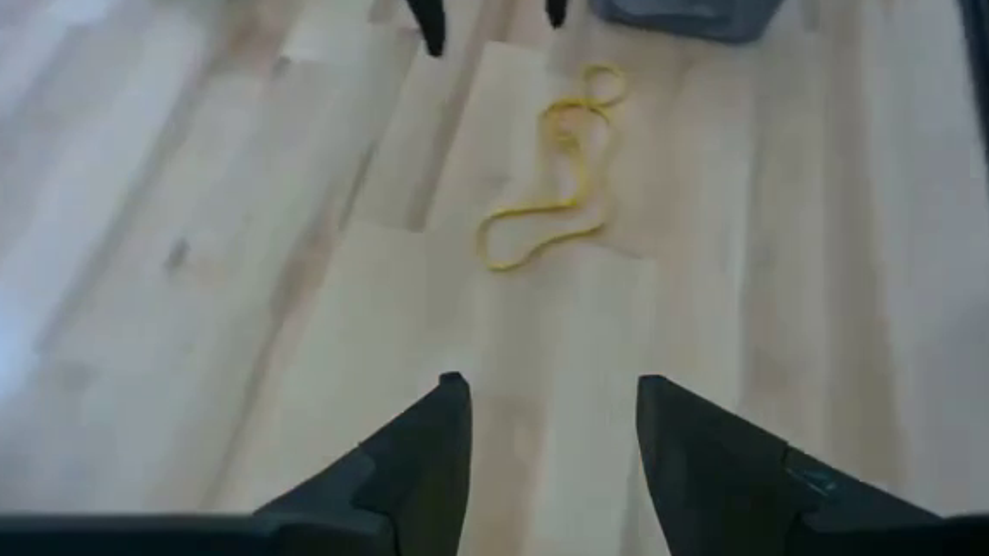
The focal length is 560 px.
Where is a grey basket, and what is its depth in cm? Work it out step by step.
Pixel: (725, 12)
Edges: (596, 13), (774, 13)
Apparent size = 774 - 596 = 178 px
True size ≈ 11.3 cm
Distance = focal length · true size / apparent size = 560 · 11.3 / 178 = 35.6 cm
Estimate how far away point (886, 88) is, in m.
0.360
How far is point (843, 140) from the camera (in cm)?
34.2
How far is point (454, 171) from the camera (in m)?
0.330
